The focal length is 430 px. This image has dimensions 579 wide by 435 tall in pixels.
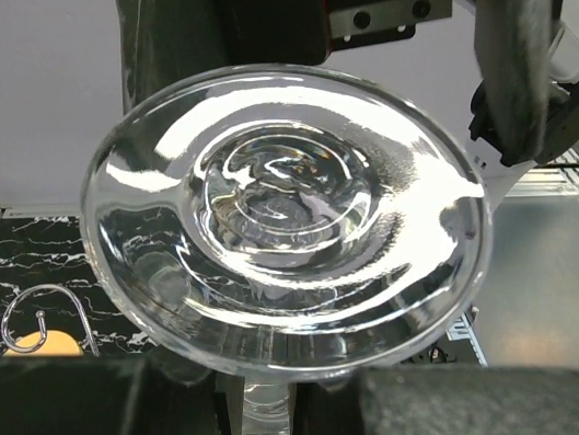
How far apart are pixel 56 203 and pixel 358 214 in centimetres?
89.2

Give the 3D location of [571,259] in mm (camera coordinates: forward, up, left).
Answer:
(825, -79, -536)

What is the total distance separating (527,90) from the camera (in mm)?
84

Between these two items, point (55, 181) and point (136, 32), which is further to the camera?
point (55, 181)

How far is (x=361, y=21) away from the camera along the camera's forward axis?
6.16 inches

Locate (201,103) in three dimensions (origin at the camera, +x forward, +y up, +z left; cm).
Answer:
(9.2, 2.4, 1.9)

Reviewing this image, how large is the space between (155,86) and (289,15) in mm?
62

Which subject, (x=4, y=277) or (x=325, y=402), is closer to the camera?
(x=325, y=402)

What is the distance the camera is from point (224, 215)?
7.7 centimetres

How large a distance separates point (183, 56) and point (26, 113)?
72.1cm

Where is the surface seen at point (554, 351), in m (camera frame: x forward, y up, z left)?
(0.686, -0.213, -0.422)

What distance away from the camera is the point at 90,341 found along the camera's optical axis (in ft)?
2.021

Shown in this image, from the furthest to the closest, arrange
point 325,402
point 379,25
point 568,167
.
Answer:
point 568,167 → point 379,25 → point 325,402

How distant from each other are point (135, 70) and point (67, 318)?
0.643m

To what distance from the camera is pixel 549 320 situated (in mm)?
725

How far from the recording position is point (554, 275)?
0.794 metres

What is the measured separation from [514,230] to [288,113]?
893 millimetres

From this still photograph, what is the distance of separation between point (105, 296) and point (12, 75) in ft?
1.244

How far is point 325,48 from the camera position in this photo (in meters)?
0.155

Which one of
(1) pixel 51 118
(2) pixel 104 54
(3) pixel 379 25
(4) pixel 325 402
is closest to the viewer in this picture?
(4) pixel 325 402

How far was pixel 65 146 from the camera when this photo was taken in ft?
2.492

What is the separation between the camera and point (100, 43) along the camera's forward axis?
2.110 feet

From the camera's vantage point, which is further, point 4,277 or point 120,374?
point 4,277
